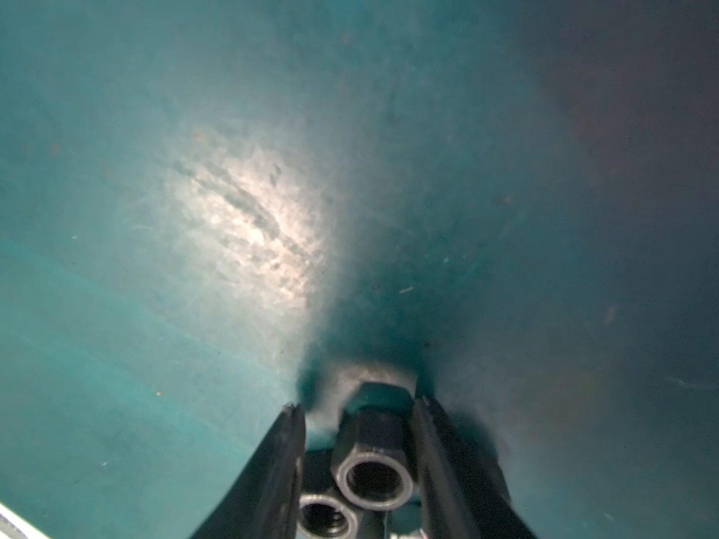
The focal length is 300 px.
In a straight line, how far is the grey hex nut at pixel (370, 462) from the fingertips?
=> Right now, the grey hex nut at pixel (370, 462) is 0.011 meters from the gripper tips.
